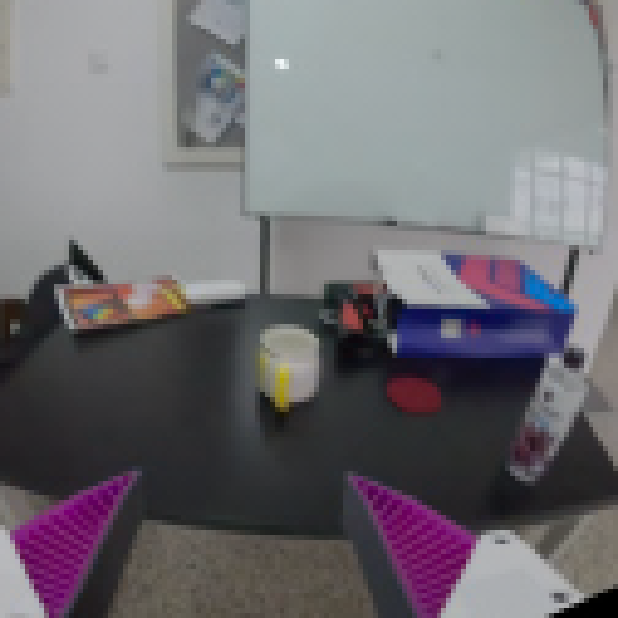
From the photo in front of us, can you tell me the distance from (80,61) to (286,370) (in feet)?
5.101

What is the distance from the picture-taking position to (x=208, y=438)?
547 millimetres

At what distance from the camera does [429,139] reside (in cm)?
112.3

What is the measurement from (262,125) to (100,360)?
0.771 m

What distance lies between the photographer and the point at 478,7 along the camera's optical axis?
0.972 m

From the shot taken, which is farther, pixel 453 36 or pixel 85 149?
pixel 85 149

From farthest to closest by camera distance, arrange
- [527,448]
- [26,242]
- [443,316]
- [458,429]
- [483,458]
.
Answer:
[26,242] → [443,316] → [458,429] → [483,458] → [527,448]

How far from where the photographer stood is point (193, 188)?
1.586m

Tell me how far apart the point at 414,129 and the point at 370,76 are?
194 millimetres

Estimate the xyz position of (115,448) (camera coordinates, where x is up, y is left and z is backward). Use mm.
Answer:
(-186, 252, -505)

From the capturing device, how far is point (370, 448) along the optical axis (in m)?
0.558

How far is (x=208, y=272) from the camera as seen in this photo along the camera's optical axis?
1.737 meters

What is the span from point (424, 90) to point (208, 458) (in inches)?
42.76

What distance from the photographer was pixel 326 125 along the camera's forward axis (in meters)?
1.109

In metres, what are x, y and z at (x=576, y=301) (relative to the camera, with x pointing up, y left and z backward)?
(0.043, -1.339, -1.818)

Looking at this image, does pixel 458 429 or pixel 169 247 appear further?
pixel 169 247

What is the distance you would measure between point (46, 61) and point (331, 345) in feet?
5.315

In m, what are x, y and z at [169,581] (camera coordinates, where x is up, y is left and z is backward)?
(-0.809, 0.384, -1.033)

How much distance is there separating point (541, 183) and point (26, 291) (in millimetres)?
2204

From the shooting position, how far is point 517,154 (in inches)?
44.63

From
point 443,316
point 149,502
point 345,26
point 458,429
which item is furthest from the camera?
point 345,26

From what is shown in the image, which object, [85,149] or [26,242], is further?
[26,242]

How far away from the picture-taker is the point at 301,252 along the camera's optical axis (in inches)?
66.01
